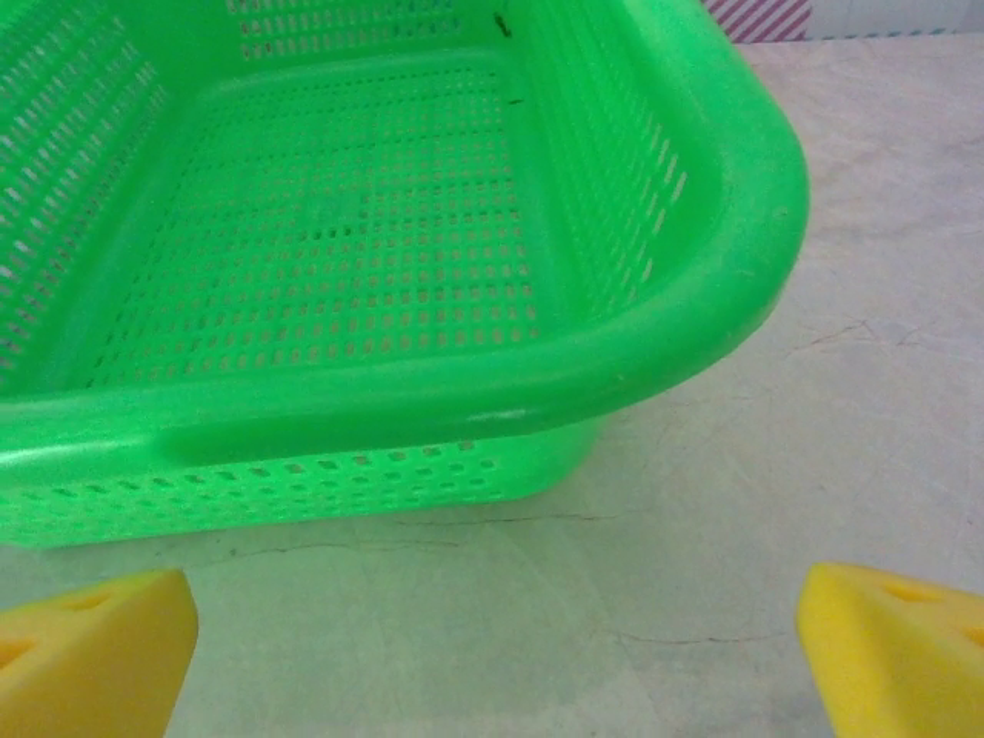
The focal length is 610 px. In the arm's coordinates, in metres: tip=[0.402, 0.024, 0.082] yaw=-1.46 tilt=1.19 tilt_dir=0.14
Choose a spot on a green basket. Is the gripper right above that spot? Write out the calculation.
Green basket: at (343, 257)
Going straight down, the gripper lands at: (516, 709)
Gap right in the picture ≈ -0.067 m
Gap up in the picture ≈ 0.168 m
Picture right, in the arm's axes = (cos(yaw), sin(yaw)) = (cos(-1.46), sin(-1.46)) = (0.111, -0.994)
Picture up, in the arm's axes = (-sin(yaw), cos(yaw)) = (0.994, 0.111)
Move = gap right × picture right + gap up × picture up = -0.067 × (0.111, -0.994) + 0.168 × (0.994, 0.111) = (0.160, 0.085) m
New position = tip + move = (0.402, 0.024) + (0.160, 0.085) = (0.562, 0.109) m
Length of the move = √(0.160² + 0.085²) = 0.181 m
Lined up (within 0.02 m)? 0.181 ≥ 0.02, so no
